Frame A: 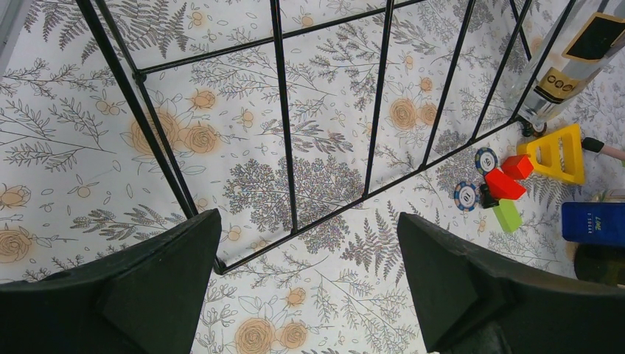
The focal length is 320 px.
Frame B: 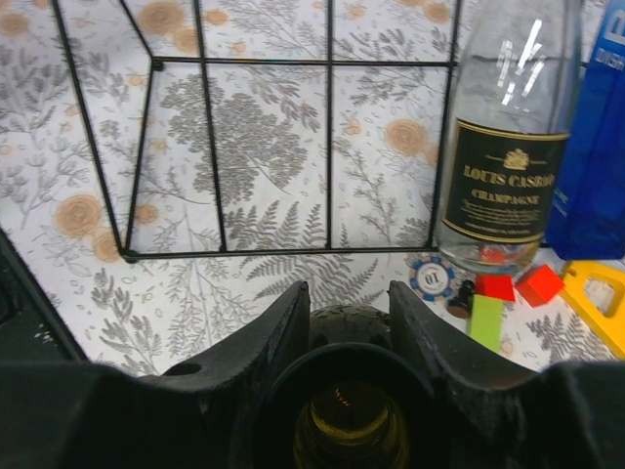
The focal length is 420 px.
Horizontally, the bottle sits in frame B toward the right.
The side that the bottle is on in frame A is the right.
